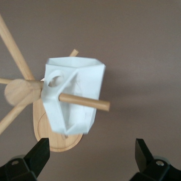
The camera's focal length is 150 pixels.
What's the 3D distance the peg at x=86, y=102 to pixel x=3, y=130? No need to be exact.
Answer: I'd say 12 centimetres.
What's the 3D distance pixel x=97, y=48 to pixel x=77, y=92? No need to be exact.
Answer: I'd say 29 centimetres.
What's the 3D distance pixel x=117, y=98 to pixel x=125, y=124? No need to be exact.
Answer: I'd say 9 centimetres.
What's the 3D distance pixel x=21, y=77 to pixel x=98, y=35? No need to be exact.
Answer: I'd say 25 centimetres.
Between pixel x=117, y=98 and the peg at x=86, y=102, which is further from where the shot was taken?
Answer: It would be pixel x=117, y=98.
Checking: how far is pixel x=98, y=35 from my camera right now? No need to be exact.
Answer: Depth: 43 centimetres.
